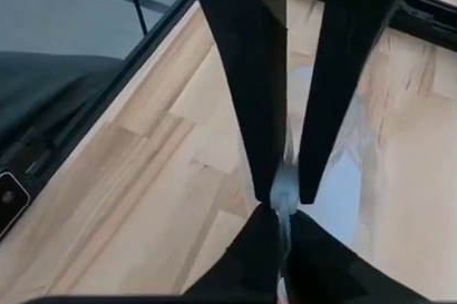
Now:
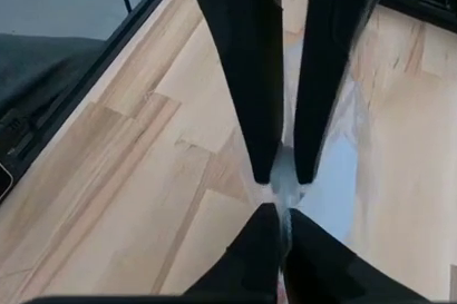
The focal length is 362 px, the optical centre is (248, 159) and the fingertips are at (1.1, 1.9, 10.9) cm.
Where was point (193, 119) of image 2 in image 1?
[207, 140]
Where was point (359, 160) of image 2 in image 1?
[363, 181]
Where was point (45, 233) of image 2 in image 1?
[60, 250]
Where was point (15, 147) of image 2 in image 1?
[32, 165]
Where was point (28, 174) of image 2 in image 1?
[44, 192]
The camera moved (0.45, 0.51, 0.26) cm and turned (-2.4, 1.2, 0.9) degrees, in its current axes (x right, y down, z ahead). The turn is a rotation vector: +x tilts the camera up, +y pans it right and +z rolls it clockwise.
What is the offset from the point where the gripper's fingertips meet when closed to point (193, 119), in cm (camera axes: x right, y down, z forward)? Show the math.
In image 1: (207, 140)
Lens distortion: small
Corrected for the turn = (207, 140) rotated by (2.4, -1.2, -0.9) degrees = (199, 125)
Parallax in x = 199 − 193 = 6 px, too small to triangulate
Depth by eye ≈ 34.3 cm
Right of the camera = (x − centre x) × depth / focal length = (193 − 248) × 34.3 / 362 = -5.2 cm
Down from the camera = (y − centre y) × depth / focal length = (119 − 159) × 34.3 / 362 = -3.8 cm
Offset = (right, down, depth) − fingertips = (-5.2, -3.8, 34.3) − (1.1, 1.9, 10.9) = (-6.3, -5.7, 23.4) cm
Would the fingertips close on that exact spot? no
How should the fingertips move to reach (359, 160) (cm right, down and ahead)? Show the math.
In image 1: (363, 181)
Lens distortion: small
Corrected for the turn = (363, 181) rotated by (2.4, -1.2, -0.9) degrees = (355, 164)
Parallax in x = 355 − 359 = -4 px, too small to triangulate
Depth by eye ≈ 35.1 cm
Right of the camera = (x − centre x) × depth / focal length = (359 − 248) × 35.1 / 362 = 10.8 cm
Down from the camera = (y − centre y) × depth / focal length = (160 − 159) × 35.1 / 362 = 0.1 cm
Offset = (right, down, depth) − fingertips = (10.8, 0.1, 35.1) − (1.1, 1.9, 10.9) = (9.7, -1.8, 24.2) cm
Would the fingertips close on that exact spot? no
